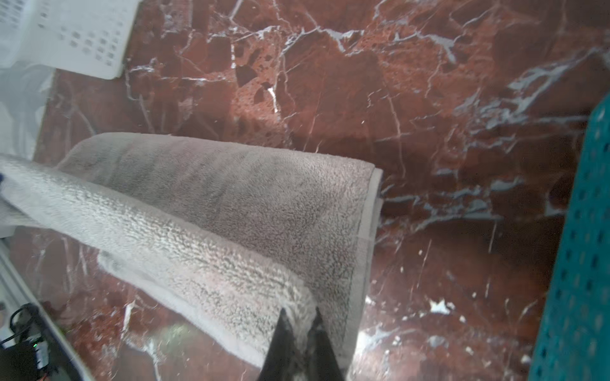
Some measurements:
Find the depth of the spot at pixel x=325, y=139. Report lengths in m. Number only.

0.198

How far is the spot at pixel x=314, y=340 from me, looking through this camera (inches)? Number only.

2.8

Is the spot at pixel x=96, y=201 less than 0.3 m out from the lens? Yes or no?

Yes.

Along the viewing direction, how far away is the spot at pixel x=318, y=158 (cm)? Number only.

15.0

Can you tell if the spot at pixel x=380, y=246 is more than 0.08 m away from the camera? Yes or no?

Yes.

